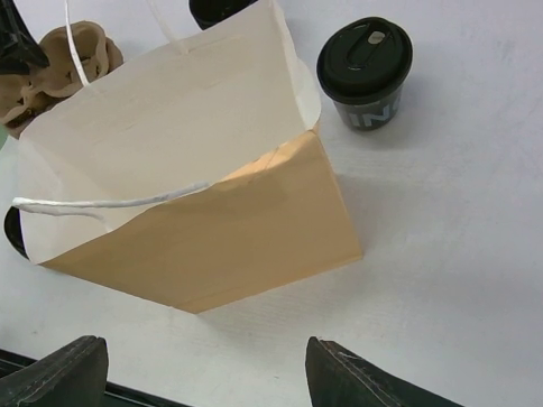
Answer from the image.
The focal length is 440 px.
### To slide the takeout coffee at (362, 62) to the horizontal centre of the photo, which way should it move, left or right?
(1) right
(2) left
2

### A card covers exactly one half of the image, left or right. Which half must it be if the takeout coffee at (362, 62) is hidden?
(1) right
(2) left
1

